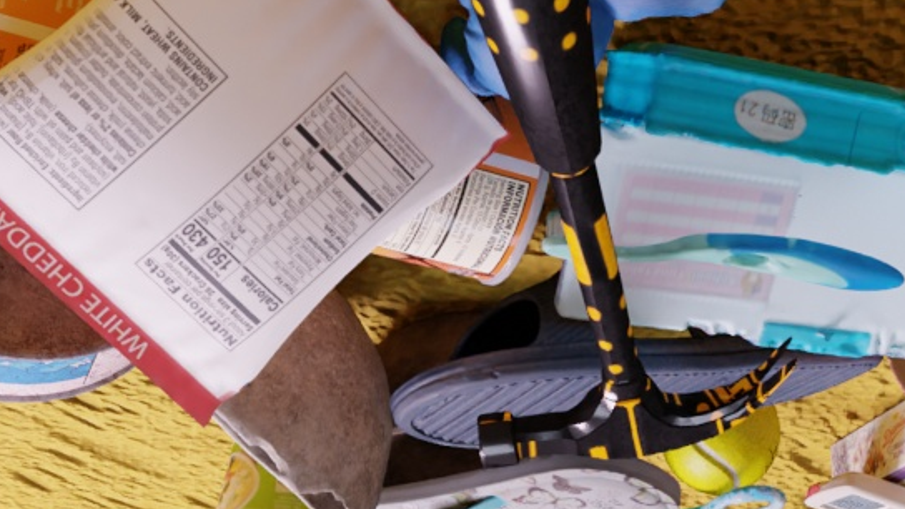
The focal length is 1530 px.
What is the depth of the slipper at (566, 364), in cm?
70.4
